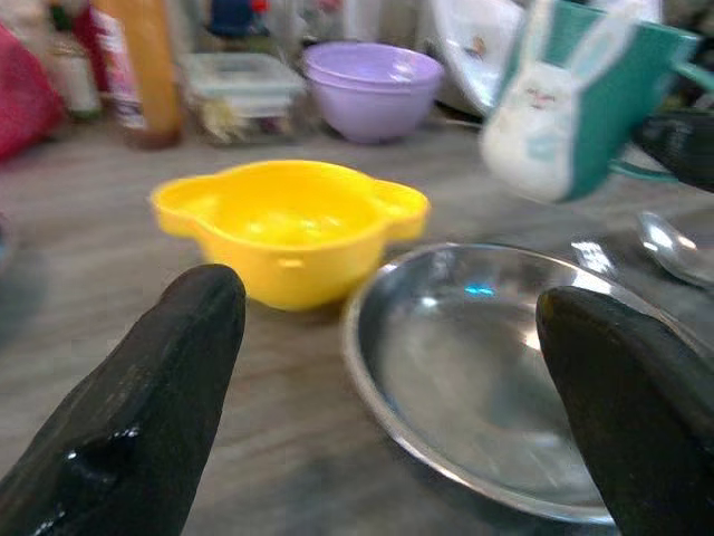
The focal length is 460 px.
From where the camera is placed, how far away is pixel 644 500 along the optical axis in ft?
0.22

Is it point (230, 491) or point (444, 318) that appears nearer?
point (230, 491)

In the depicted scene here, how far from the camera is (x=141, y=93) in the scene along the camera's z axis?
38.4 cm

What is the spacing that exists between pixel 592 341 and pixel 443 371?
13.9 cm

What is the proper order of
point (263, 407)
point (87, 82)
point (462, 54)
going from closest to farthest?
point (263, 407) < point (87, 82) < point (462, 54)

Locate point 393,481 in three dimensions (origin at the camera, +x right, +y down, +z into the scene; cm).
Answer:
(1.2, 8.1, 17.0)

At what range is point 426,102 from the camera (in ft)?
1.49

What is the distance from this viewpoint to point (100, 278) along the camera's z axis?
0.26m

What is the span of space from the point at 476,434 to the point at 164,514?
149mm

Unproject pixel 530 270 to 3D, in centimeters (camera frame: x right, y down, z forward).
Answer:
(9.4, 0.3, 25.2)

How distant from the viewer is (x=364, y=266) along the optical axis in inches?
8.74

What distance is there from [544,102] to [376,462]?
7.39 inches

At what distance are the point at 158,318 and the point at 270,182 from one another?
20.5cm

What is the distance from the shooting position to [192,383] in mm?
70

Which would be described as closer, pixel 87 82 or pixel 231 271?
pixel 231 271

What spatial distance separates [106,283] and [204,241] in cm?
8.0

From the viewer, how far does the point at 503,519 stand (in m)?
0.16

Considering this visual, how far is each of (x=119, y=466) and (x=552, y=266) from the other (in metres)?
0.24

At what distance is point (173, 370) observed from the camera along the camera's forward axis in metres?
0.06

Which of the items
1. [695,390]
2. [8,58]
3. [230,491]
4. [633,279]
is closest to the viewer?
[695,390]

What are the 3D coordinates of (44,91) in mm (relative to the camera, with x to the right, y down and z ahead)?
(-277, -152, 391)

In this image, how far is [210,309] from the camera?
79mm
